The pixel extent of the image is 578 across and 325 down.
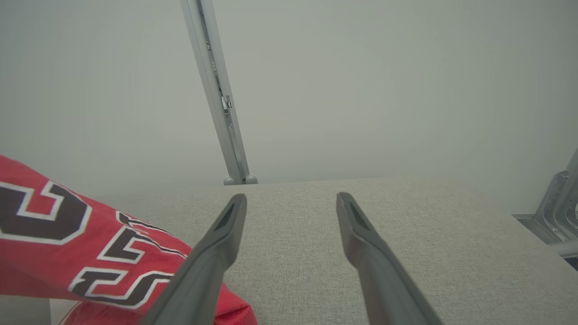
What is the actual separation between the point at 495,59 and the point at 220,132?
2.445 ft

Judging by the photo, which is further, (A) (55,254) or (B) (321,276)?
(B) (321,276)

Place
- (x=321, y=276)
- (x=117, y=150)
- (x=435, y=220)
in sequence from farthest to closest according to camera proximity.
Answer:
(x=117, y=150)
(x=435, y=220)
(x=321, y=276)

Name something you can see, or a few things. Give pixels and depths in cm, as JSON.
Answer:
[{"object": "red cloth", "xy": [44, 253], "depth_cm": 11.2}]

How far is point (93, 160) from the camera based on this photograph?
2.527ft

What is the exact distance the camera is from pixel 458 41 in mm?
505

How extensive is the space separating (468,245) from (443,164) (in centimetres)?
48.8

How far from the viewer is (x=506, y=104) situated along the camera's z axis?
553 mm

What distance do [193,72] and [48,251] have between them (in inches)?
23.79

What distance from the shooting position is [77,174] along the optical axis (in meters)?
0.810

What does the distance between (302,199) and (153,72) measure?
1.857 feet

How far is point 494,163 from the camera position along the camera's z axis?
2.090 ft

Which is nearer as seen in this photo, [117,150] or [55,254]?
[55,254]

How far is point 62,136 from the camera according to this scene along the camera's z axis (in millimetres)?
731

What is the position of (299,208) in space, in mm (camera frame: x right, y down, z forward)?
(17, 44, 353)

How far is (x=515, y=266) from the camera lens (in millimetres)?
230

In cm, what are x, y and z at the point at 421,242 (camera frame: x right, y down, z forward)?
(16.4, 7.6, 27.1)

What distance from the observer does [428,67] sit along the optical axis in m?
0.542
